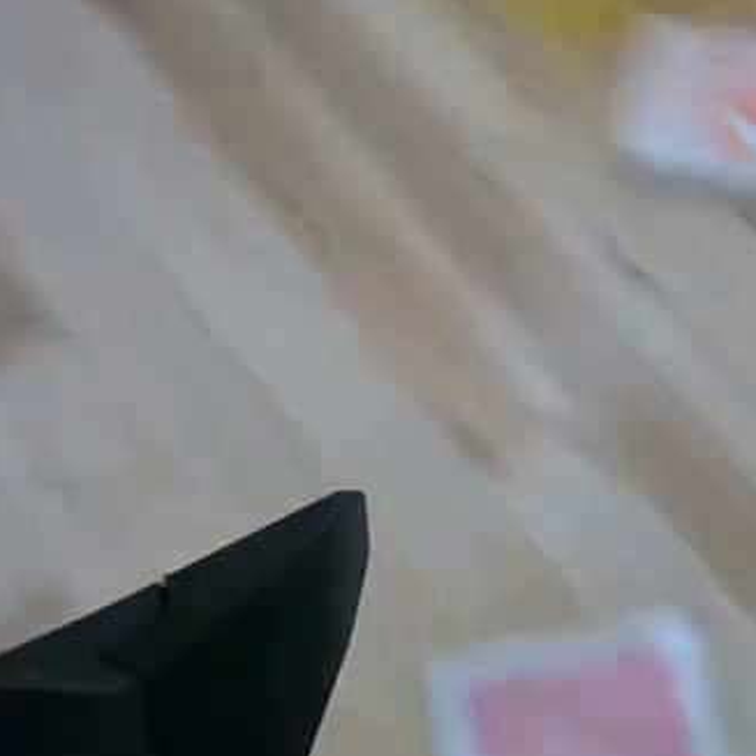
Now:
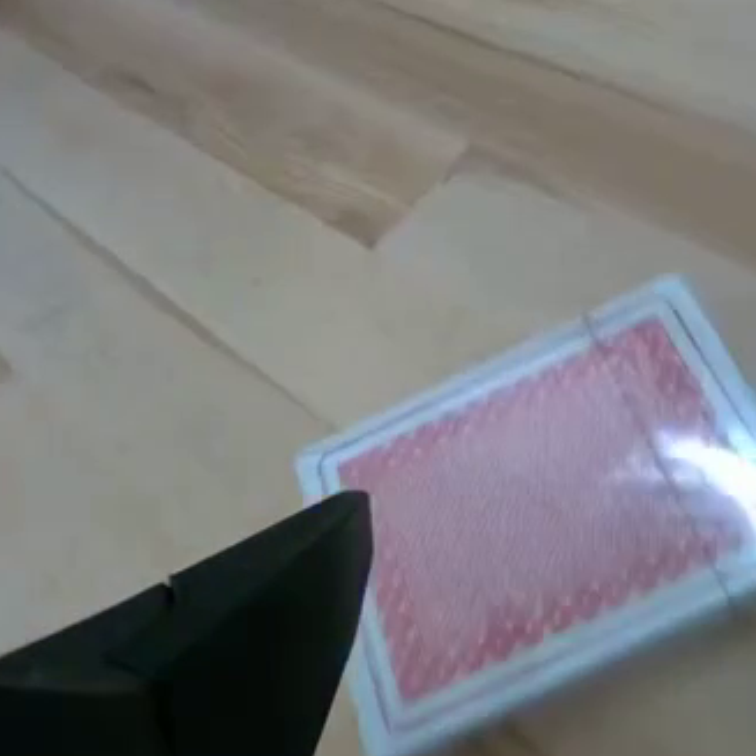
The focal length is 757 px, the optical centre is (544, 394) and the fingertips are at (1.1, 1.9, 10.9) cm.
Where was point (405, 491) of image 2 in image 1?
[512, 715]
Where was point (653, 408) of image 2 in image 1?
[657, 710]
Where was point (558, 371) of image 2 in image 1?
[614, 663]
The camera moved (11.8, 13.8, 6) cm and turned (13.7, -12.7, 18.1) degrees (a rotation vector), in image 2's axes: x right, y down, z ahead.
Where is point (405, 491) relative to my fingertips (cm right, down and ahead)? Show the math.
Same point in image 1: (512, 715)
Lens distortion: small
Without the rotation = (512, 715) rotated by (-13.7, 12.7, -18.1) degrees = (841, 935)
Disparity in y = 935 - 491 = 444 px
Pixels from centre = 935 - 394 = 541 px
Depth = (focal length * move down - pixels from centre * move ahead) / disparity = (757 * 13.8 - 541 * 6) / 444 = (10446.6 - 3246) / 444 = 7200.6 / 444 = 16.2 cm
Right of the camera = (x - centre x) * depth / focal length = (405 - 544) * 16.2 / 757 = -3.0 cm
Down from the camera = (y - centre y) * depth / focal length = (491 - 394) * 16.2 / 757 = 2.1 cm
Offset = (right, down, depth) - fingertips = (-3.0, 2.1, 16.2) - (1.1, 1.9, 10.9) = (-4.1, 0.2, 5.3) cm
Would the fingertips close on that exact spot? no
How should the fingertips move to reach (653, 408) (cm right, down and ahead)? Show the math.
Same point in image 1: (657, 710)
Lens distortion: small
Without the rotation = (657, 710) rotated by (-13.7, 12.7, -18.1) degrees = (1017, 891)
Disparity in y = 891 - 408 = 483 px
Pixels from centre = 891 - 394 = 497 px
Depth = (focal length * move down - pixels from centre * move ahead) / disparity = (757 * 13.8 - 497 * 6) / 483 = (10446.6 - 2982) / 483 = 7464.6 / 483 = 15.5 cm
Right of the camera = (x - centre x) * depth / focal length = (653 - 544) * 15.5 / 757 = 2.2 cm
Down from the camera = (y - centre y) * depth / focal length = (408 - 394) * 15.5 / 757 = 0.3 cm
Offset = (right, down, depth) - fingertips = (2.2, 0.3, 15.5) - (1.1, 1.9, 10.9) = (1.1, -1.6, 4.6) cm
Would the fingertips close on that exact spot? no
